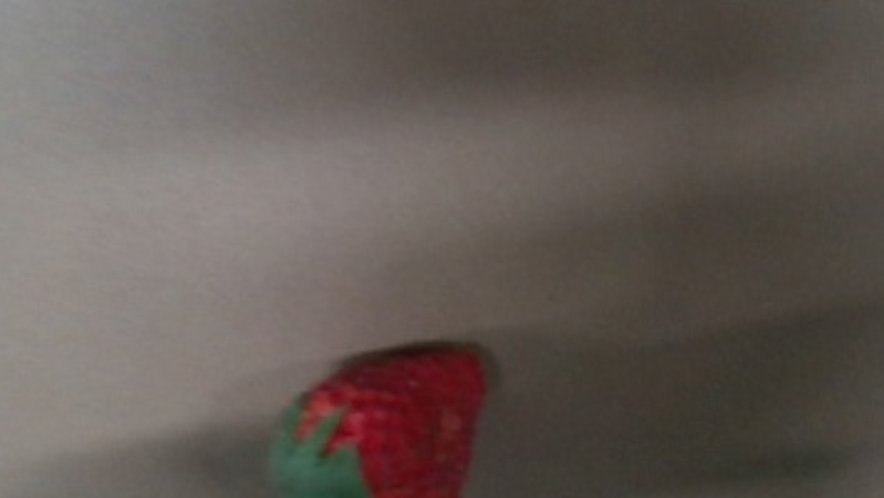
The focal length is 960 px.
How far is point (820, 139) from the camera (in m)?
0.160
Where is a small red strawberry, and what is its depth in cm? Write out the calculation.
Pixel: (370, 459)
Opposite edges: (281, 420), (469, 465)
Apparent size = sqrt((469 - 281)^2 + (465 - 420)^2) = 193 px
Actual size ≈ 3.2 cm
Distance from the camera = focal length * actual size / apparent size = 960 * 3.2 / 193 = 15.9 cm
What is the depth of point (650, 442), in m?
0.178
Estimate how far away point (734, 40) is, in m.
0.154
